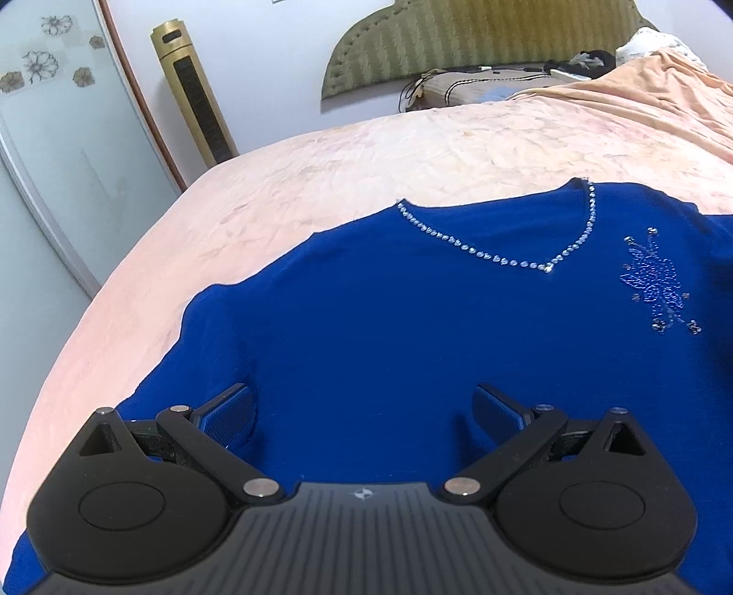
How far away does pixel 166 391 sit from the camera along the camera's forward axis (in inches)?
8.47

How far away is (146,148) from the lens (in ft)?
3.742

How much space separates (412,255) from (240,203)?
0.302 m

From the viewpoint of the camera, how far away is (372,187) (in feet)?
1.236

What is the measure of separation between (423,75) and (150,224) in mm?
1239

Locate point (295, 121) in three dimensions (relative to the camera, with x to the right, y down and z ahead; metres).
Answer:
(-0.276, -0.760, 1.277)

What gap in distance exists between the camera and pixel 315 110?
1.252m

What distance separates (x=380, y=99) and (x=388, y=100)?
0.034 metres

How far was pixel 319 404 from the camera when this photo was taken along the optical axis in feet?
0.607

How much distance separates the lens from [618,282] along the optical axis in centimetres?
18.8

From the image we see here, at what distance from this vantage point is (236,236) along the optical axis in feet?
1.236

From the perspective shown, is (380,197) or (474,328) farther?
(380,197)

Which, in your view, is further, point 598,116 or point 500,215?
point 598,116

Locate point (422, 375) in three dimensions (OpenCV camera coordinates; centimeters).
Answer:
(3.4, 4.0, 18.3)

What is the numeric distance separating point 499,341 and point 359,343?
3.34 inches

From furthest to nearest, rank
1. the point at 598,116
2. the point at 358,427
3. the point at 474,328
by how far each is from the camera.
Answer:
1. the point at 598,116
2. the point at 474,328
3. the point at 358,427

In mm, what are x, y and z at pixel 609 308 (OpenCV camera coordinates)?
(159, 4, 175)

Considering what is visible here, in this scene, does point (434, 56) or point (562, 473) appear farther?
point (434, 56)

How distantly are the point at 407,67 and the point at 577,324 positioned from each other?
4.482ft

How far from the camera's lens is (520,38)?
3.389 feet

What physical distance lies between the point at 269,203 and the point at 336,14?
1152 mm

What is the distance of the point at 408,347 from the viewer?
0.200 metres

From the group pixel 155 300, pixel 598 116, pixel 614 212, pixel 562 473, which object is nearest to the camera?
pixel 562 473
